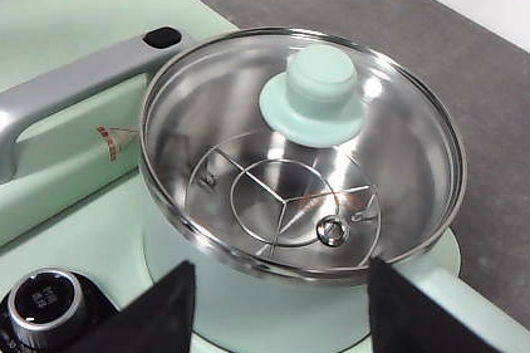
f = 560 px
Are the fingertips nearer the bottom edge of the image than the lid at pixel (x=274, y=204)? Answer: yep
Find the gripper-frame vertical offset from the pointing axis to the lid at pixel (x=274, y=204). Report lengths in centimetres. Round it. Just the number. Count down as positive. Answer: 8
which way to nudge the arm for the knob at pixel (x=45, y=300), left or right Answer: left
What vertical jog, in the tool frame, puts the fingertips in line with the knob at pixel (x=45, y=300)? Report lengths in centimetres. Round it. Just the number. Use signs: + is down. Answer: 9
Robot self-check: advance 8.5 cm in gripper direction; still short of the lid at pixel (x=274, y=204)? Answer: yep
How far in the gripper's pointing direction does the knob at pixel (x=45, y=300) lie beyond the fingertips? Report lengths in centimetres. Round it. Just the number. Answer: 12
